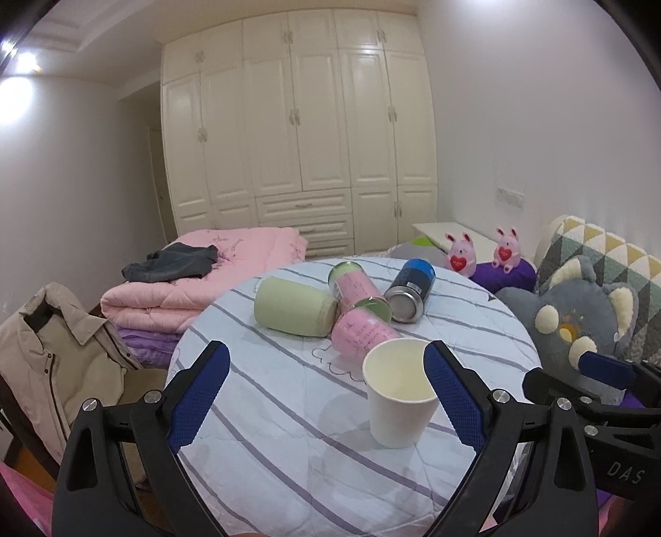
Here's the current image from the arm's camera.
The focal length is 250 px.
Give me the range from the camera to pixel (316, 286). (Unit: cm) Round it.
Approximately 50 cm.
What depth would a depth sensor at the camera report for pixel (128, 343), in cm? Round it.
Approximately 88 cm.
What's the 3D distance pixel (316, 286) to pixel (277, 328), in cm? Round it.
Approximately 16 cm.
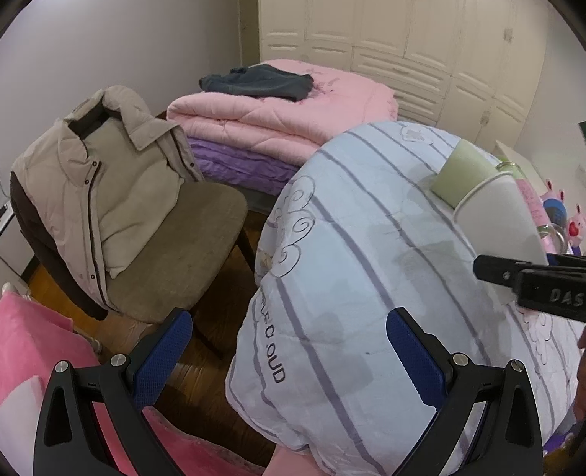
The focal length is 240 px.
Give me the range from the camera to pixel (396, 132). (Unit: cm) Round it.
Approximately 34 cm.
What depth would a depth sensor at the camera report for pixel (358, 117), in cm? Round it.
Approximately 78 cm.
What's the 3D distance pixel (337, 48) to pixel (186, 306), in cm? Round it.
Approximately 195 cm.
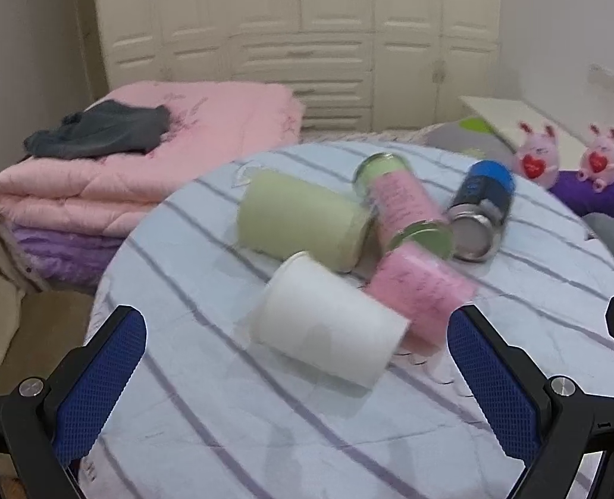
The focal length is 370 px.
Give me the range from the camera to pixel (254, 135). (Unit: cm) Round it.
Approximately 108 cm.
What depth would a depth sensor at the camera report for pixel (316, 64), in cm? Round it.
Approximately 181 cm.
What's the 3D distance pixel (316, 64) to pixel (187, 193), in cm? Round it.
Approximately 166 cm.
